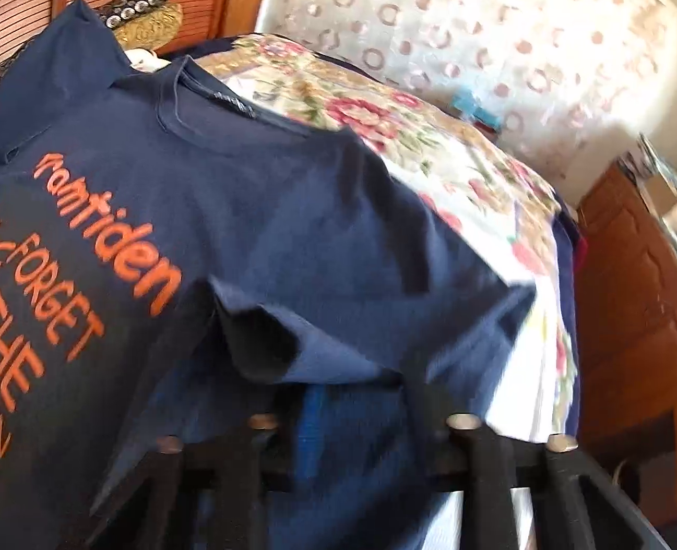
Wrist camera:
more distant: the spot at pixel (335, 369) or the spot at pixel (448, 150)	the spot at pixel (448, 150)
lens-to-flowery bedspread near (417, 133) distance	0.894 m
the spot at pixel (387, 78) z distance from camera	1.629 m
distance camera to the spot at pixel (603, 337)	0.965 m
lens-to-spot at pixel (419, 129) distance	0.918 m
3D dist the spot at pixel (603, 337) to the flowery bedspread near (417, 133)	1.074 m
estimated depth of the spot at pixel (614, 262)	1.065 m
